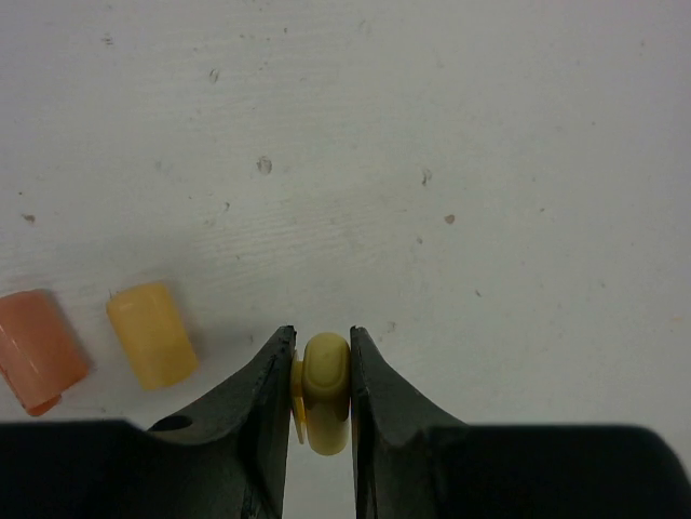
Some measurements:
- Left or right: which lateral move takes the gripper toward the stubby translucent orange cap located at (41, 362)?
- Left
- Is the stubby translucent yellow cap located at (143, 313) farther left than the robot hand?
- Yes
